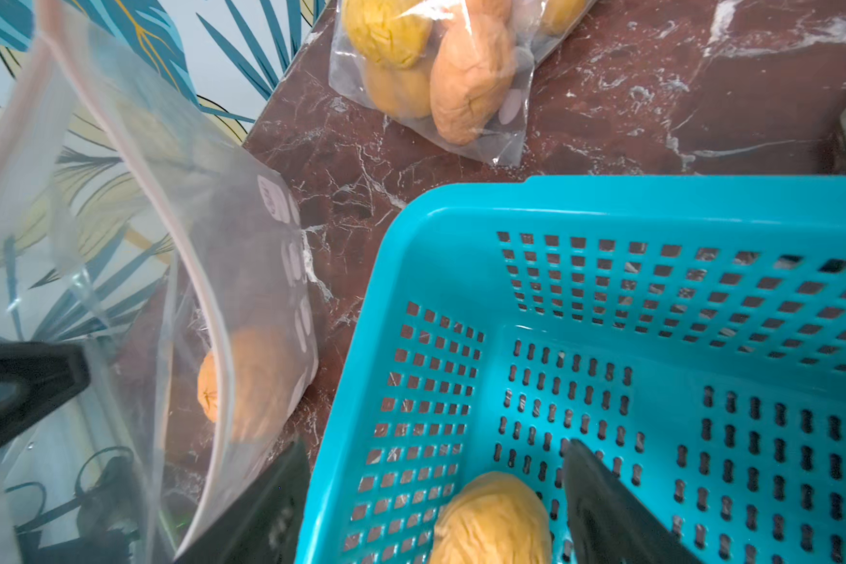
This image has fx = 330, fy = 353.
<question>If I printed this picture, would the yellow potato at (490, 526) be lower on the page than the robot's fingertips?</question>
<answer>yes</answer>
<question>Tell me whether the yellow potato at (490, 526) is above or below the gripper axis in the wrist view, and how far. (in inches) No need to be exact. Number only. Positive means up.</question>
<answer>-3</answer>
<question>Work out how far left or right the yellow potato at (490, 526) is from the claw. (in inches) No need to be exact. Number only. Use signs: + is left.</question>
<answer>-1</answer>
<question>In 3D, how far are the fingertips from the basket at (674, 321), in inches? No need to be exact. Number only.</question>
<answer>5</answer>
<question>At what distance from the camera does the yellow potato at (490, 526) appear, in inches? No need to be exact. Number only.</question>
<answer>6</answer>
